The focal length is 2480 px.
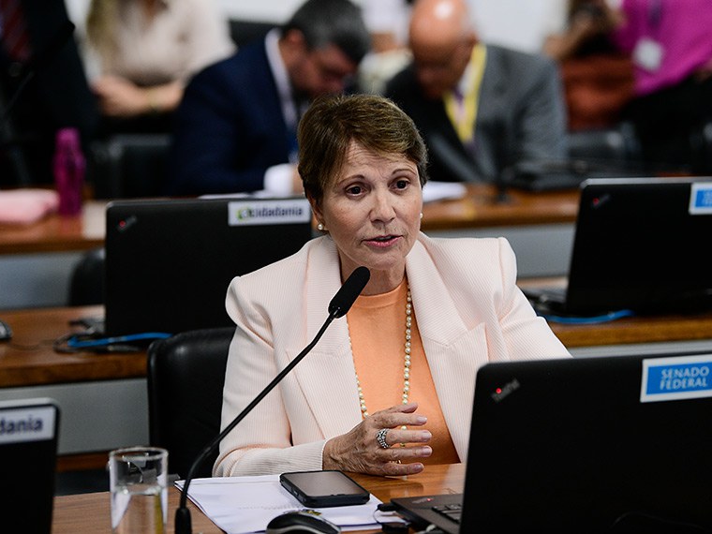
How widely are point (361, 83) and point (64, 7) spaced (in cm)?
190

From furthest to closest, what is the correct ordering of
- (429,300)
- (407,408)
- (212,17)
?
(212,17) → (429,300) → (407,408)

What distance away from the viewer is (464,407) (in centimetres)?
396

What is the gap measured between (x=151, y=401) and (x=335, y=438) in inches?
25.4

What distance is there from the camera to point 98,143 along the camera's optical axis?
10692 millimetres

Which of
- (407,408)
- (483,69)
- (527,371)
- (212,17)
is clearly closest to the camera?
(527,371)

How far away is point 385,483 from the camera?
3496 millimetres

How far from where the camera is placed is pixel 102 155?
28.8 ft

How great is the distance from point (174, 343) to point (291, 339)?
1.25 ft

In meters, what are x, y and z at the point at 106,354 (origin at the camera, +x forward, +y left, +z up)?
(5.19, 0.52, -0.18)

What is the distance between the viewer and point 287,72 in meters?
8.82

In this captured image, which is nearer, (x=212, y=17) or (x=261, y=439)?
(x=261, y=439)

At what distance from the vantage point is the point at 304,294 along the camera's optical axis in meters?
4.09

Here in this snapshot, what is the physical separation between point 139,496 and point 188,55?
8.55 m

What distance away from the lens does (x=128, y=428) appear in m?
5.24

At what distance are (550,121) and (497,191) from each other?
49.2 inches

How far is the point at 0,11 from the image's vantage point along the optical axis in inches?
428

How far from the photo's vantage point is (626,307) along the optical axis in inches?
224

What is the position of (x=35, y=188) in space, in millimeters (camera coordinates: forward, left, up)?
(9427, 1220, 297)

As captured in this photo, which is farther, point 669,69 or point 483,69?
point 669,69

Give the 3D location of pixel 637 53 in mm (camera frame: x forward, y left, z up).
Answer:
(12182, -1384, 1048)

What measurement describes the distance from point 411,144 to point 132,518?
1171 mm

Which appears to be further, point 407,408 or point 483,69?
point 483,69
